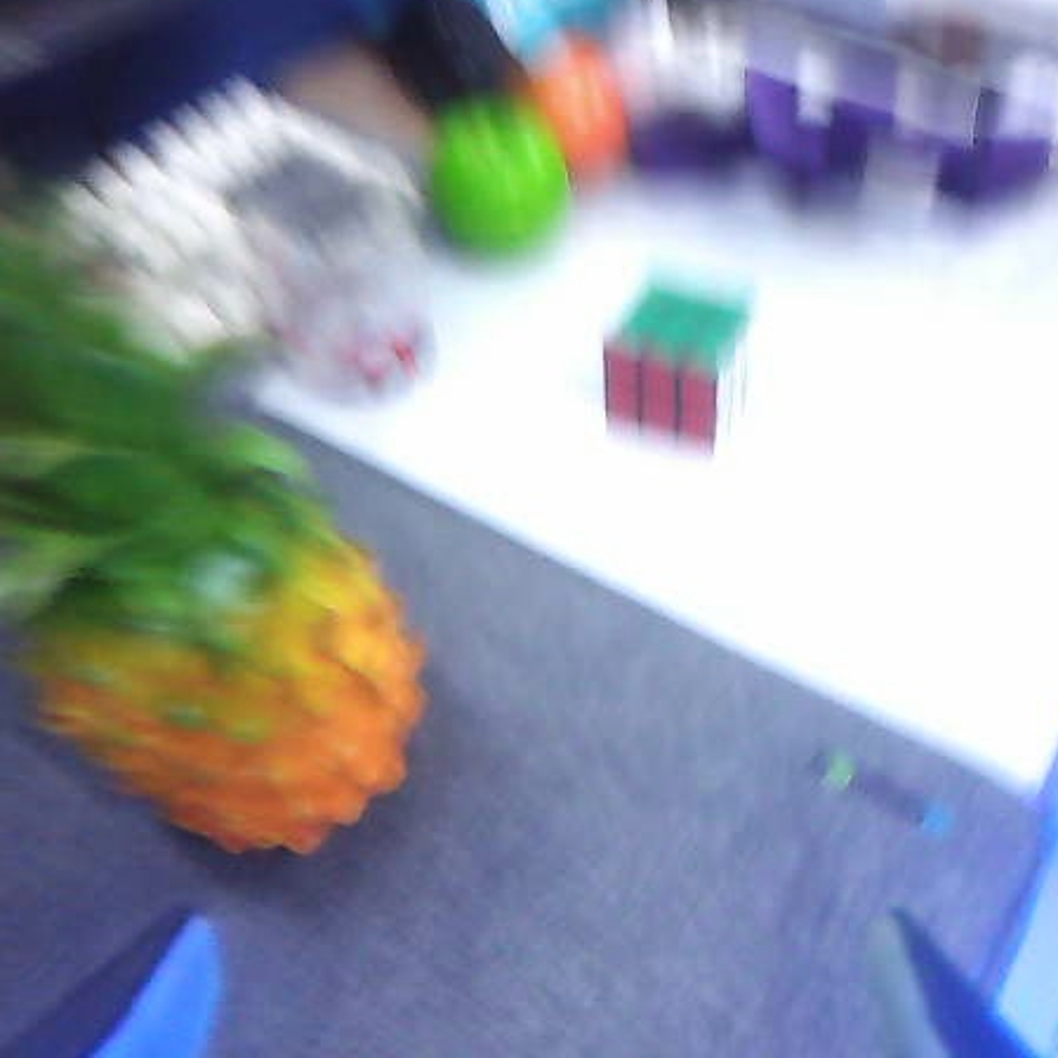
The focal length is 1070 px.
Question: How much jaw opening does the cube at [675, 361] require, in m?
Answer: 0.052 m

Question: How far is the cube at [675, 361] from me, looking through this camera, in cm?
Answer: 47.1 cm

